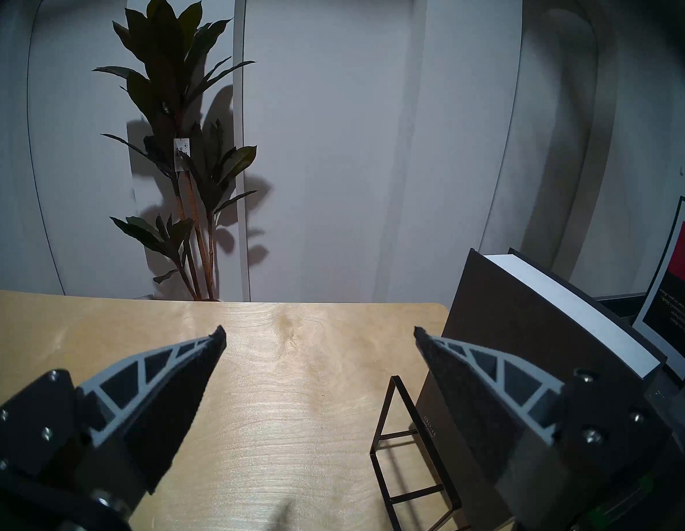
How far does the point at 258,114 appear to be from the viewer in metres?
1.294

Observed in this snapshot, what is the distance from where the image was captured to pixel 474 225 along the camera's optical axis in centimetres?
148.9

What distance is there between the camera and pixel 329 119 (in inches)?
53.01

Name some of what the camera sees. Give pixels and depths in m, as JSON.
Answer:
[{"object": "rack", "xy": [398, 459], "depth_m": 0.316}]

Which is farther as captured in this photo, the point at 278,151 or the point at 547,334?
the point at 278,151

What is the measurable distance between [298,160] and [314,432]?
1.330 meters

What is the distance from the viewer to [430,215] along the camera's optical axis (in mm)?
1433

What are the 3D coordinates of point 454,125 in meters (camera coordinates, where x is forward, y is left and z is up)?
(1.251, -0.526, 0.649)

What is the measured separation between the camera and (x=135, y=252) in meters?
1.492

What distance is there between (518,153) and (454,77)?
2.229 ft

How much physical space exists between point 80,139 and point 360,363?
5.867ft

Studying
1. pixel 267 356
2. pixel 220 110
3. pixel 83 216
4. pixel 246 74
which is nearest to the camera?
pixel 267 356

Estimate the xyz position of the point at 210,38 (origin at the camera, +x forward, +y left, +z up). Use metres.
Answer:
(0.801, 0.441, 0.768)

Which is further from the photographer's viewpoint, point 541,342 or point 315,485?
point 315,485

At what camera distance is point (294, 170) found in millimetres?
1437

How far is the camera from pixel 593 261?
5.606 feet

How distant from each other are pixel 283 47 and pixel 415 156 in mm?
803

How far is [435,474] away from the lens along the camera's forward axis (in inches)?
11.76
